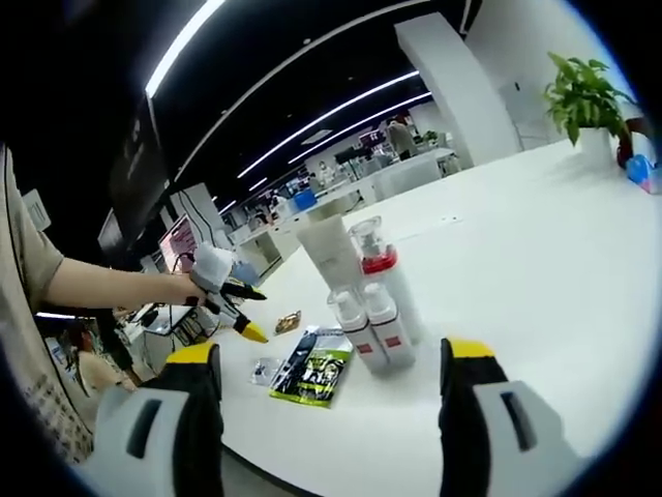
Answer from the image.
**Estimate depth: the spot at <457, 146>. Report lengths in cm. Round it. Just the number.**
233

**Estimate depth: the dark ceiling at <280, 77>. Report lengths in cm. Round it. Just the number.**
238

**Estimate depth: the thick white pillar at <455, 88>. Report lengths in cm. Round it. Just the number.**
168

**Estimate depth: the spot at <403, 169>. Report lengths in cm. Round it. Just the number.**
118

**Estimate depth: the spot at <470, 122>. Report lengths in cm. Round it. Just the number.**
182

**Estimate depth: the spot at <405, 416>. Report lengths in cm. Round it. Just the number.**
16

